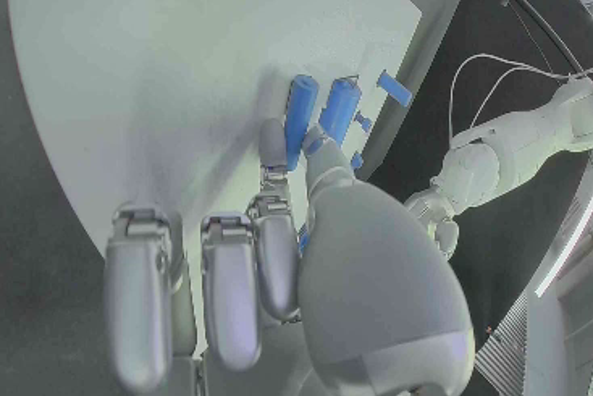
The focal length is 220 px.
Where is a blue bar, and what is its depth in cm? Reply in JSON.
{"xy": [343, 99], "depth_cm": 15.0}
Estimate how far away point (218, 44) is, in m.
0.082
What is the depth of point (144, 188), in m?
0.087
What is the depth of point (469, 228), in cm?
86.4
